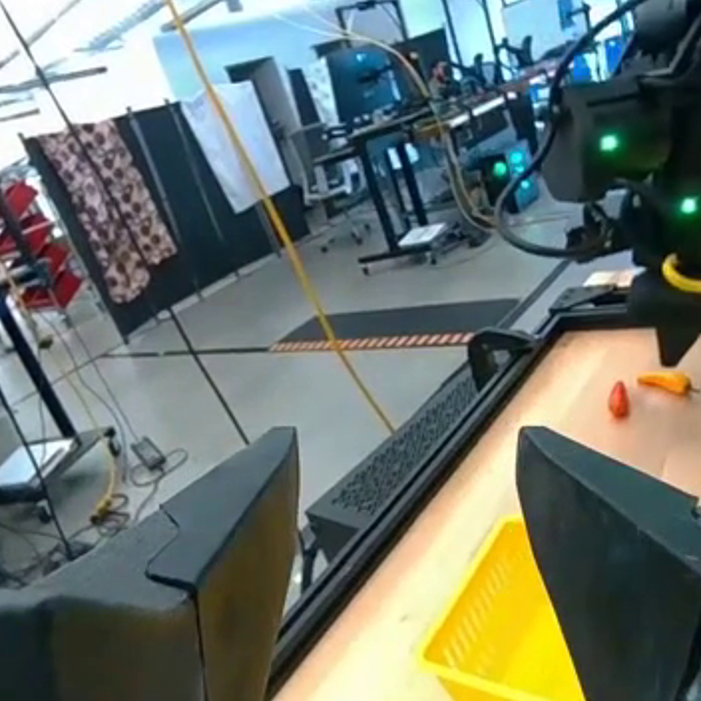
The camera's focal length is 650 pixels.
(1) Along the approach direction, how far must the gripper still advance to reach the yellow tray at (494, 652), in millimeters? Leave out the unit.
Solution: 167
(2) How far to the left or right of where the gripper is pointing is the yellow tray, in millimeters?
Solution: right: 62
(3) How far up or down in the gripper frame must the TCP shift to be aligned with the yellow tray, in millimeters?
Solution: down: 207
